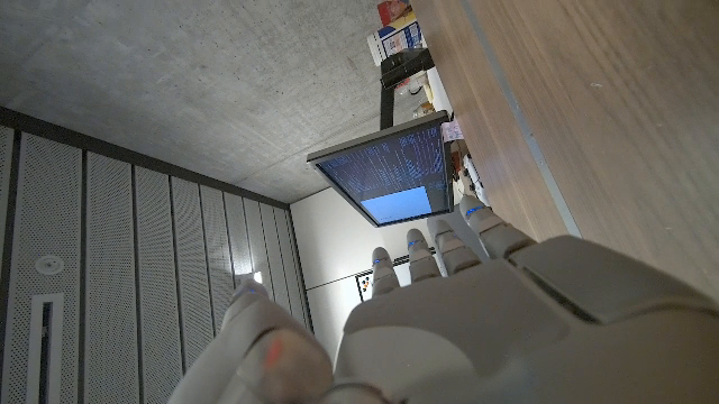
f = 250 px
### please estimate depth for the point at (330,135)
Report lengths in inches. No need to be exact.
72

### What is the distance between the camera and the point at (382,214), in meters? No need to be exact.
1.10

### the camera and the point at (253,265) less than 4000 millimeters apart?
Yes.

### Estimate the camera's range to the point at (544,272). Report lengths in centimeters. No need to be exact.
6

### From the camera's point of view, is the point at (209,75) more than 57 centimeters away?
Yes.

